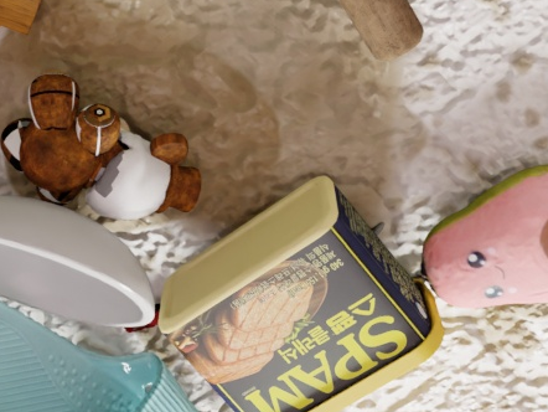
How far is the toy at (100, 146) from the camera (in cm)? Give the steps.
Endpoints: (14, 119), (191, 209)
Physical size ~ 11.6 cm
Size in pixels = sqrt((191 - 14)**2 + (209 - 119)**2) = 199 px
Focal length ~ 1140 px
Distance from the camera = focal length * physical size / size in pixels = 1140 * 11.6 / 199 = 66.5 cm
